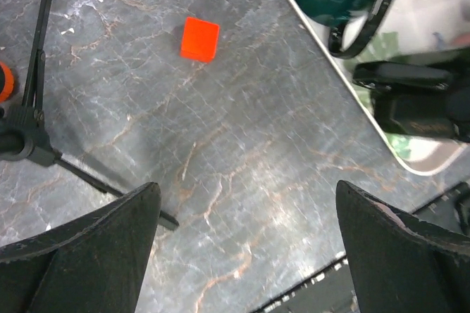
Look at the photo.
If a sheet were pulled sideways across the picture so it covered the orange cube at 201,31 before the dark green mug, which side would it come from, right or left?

left

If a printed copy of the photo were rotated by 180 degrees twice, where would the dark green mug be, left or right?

right

